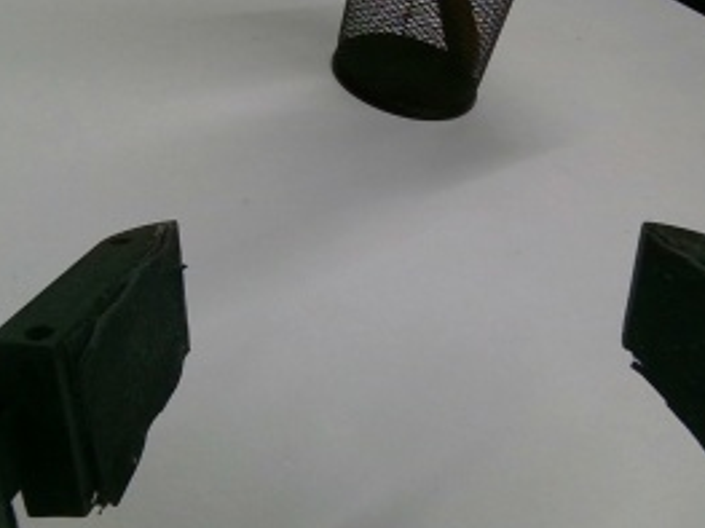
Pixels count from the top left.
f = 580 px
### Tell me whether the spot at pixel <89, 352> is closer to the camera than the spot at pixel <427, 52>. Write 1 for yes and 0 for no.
1

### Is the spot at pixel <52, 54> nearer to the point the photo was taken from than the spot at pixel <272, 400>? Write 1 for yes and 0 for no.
0

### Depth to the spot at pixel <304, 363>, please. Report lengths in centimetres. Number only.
18

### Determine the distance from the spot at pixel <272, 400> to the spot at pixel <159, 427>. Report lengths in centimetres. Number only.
3

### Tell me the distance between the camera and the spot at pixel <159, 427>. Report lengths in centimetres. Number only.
16

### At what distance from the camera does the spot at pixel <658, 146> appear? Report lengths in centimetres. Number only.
34

